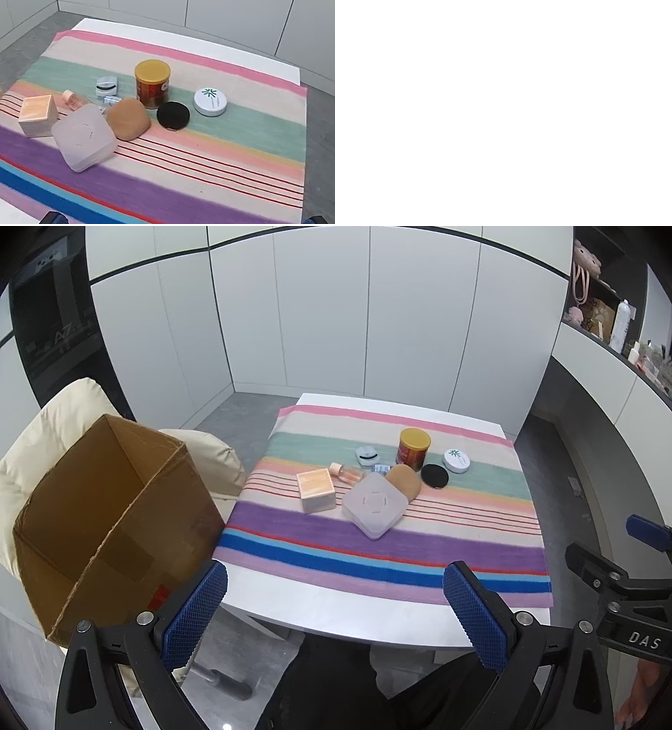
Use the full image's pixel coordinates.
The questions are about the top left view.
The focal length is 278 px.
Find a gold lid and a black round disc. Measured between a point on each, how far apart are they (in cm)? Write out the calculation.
Gold lid: at (152, 70), depth ≈ 42.9 cm
Black round disc: at (174, 116), depth ≈ 44.7 cm
Difference across the image ≈ 8.0 cm
Depth difference = 44.7 - 42.9 = 1.8 cm
Total distance = √(difference across the image² + depth difference²) = √(8.0² + 1.8²) = 8.2 cm
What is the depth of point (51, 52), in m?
0.544
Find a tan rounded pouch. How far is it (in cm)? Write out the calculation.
Pixel: (130, 119)
Edge pixels: (119, 101), (139, 136)
Apparent size = √((139 - 119)² + (136 - 101)²) = 40 px
True size ≈ 6.4 cm
Depth = focal length · true size / apparent size = 278 · 6.4 / 40 = 44.5 cm
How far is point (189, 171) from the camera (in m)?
0.393
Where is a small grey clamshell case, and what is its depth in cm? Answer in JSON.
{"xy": [107, 85], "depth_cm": 46.6}
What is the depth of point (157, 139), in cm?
42.3
